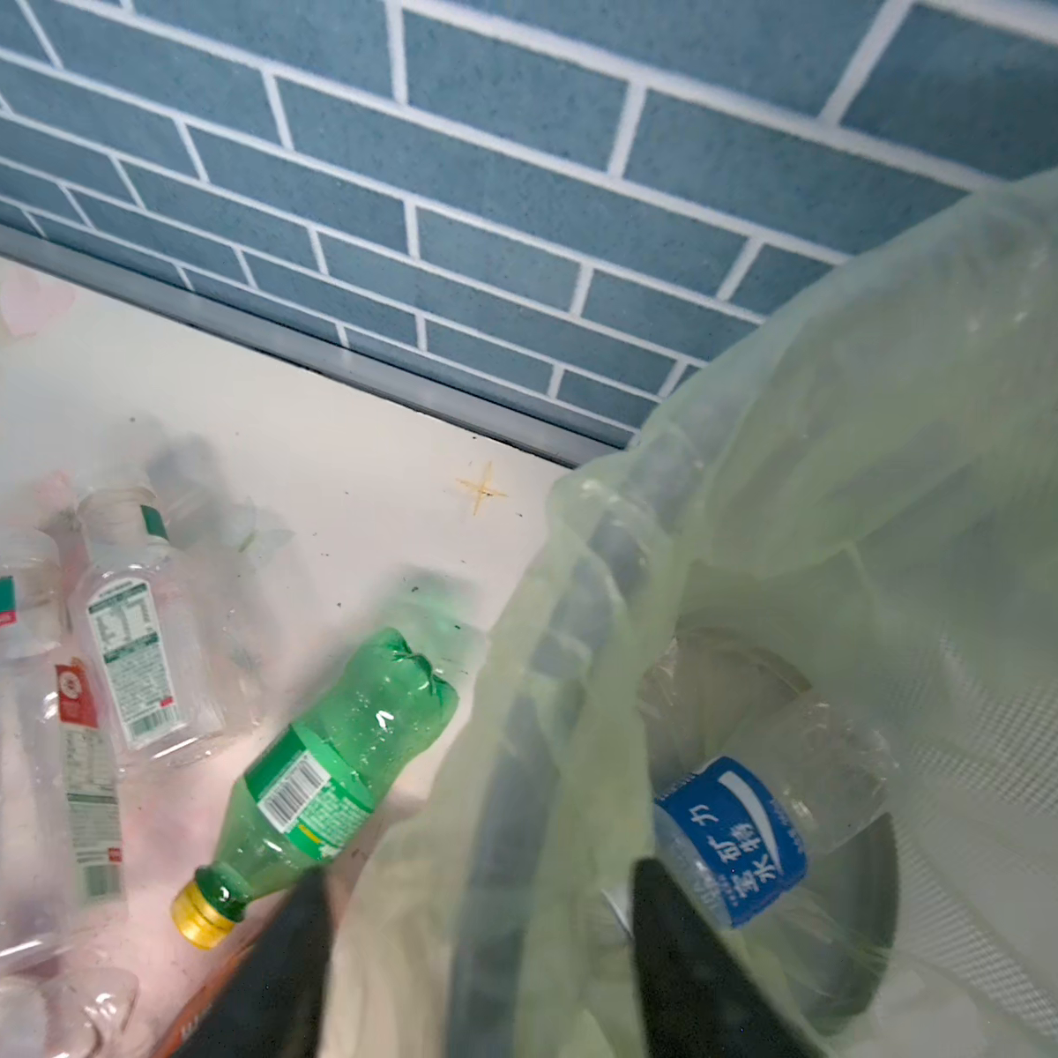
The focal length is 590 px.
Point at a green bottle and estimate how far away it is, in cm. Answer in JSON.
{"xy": [303, 799], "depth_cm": 27.8}
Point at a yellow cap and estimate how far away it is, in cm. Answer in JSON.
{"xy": [204, 923], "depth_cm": 28.0}
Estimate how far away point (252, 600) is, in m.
0.364
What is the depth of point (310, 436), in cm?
39.6
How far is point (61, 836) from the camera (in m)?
0.275
